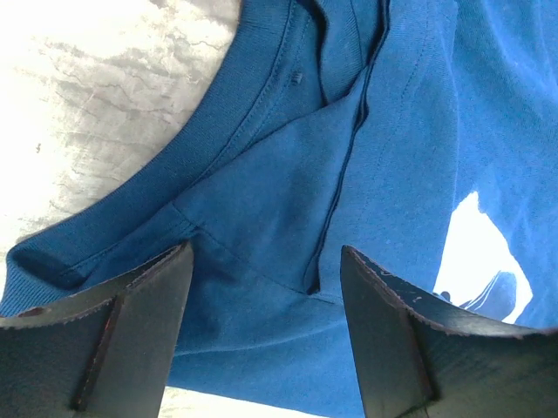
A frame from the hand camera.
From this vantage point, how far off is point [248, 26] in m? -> Looking through the camera, point [248, 26] is about 0.127 meters away.
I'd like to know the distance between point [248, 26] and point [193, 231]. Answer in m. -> The segment joining point [248, 26] and point [193, 231] has a length of 0.083 meters.
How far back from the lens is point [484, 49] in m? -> The distance between the lens and point [484, 49] is 0.175 meters.
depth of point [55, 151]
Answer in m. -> The estimated depth of point [55, 151] from the camera is 0.117 meters.
